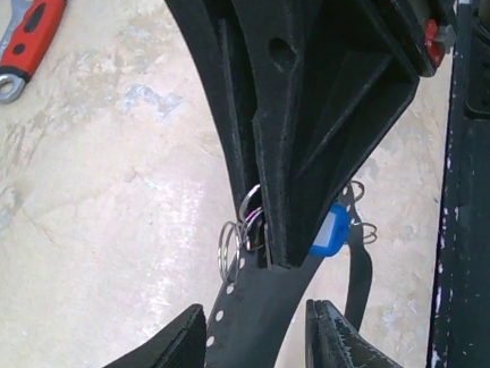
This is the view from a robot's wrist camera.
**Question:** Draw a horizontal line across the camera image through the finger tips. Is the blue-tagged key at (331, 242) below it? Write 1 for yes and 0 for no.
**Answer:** 0

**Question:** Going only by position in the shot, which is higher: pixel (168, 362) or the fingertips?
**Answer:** the fingertips

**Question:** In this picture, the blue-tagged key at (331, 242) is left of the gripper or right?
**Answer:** right

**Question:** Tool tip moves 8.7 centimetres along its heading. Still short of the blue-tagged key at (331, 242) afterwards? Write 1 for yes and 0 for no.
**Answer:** 0

